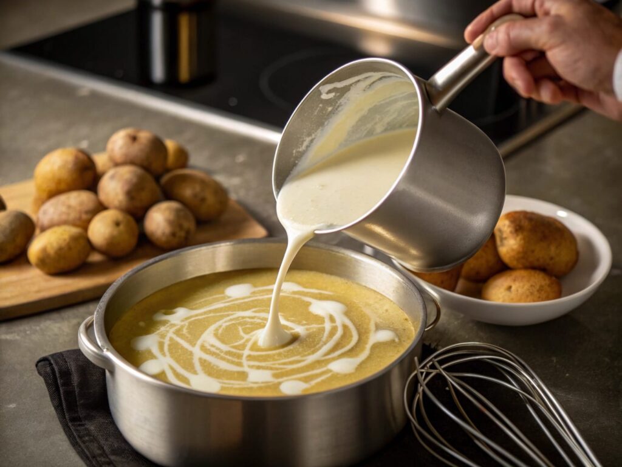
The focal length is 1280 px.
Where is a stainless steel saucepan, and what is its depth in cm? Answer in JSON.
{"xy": [435, 162], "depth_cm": 85.7}
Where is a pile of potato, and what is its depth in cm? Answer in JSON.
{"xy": [516, 262], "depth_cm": 101.2}
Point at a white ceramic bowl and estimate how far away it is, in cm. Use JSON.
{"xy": [571, 283], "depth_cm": 104.7}
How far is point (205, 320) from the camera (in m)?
0.96
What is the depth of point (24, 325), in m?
1.02
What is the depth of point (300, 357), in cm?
91.5
